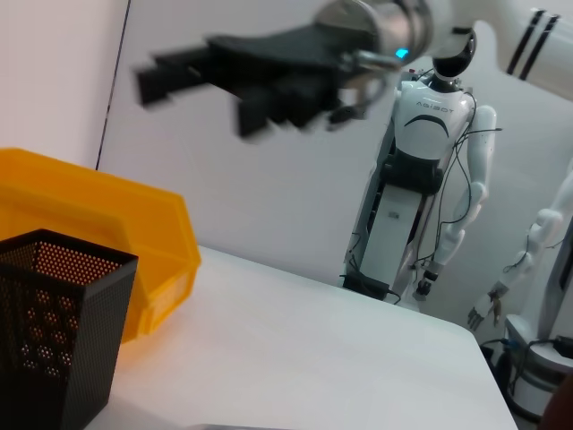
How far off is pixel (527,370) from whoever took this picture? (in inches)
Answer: The depth is 95.3 inches.
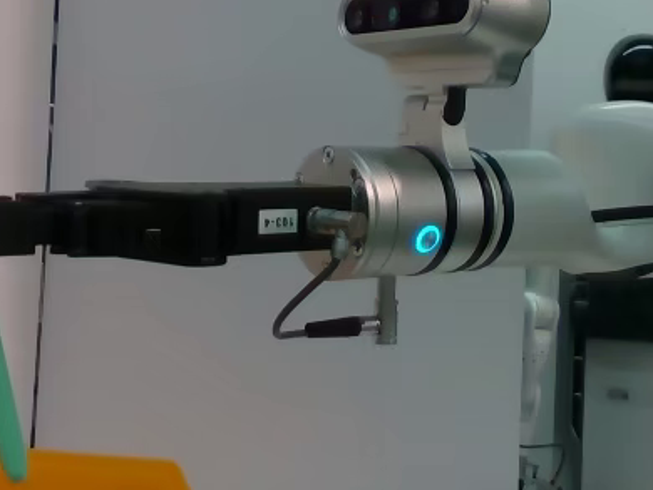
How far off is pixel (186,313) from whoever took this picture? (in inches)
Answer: The depth is 32.5 inches.
